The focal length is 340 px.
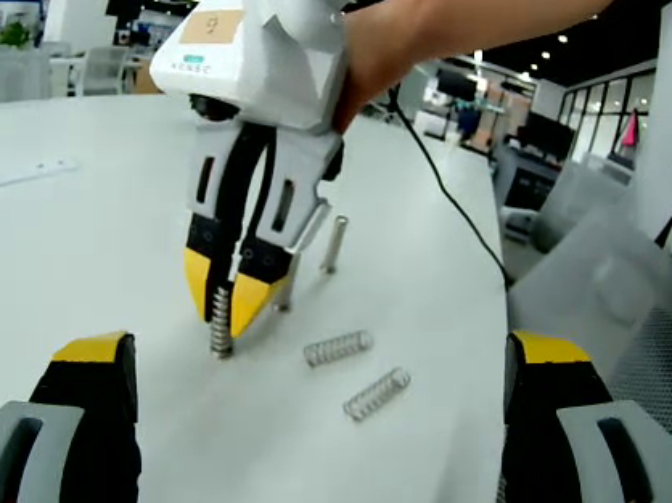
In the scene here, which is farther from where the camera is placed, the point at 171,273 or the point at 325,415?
the point at 171,273

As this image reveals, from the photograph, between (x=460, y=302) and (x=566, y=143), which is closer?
(x=460, y=302)

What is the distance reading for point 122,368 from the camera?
7.9 centimetres

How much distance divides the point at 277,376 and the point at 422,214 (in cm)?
43.3

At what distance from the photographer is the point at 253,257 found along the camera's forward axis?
175 millimetres

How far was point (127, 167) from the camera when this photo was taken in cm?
42.3

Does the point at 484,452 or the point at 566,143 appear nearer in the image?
the point at 484,452

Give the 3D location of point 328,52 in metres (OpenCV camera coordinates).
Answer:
(-0.002, -0.080, 0.120)

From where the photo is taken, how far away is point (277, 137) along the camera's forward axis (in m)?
0.166

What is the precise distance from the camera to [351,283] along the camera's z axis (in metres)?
0.337

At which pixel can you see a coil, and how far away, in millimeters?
(217, 331), 201 millimeters

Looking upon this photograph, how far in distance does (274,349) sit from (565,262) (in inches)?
12.47

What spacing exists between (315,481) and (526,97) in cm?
719.5

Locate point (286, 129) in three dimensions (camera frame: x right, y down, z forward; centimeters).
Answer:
(-2.3, -5.8, 15.5)

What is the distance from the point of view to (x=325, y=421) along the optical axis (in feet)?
0.633

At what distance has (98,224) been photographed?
0.290m

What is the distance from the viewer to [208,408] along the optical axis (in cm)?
17.6

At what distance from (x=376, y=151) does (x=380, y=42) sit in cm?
84.1
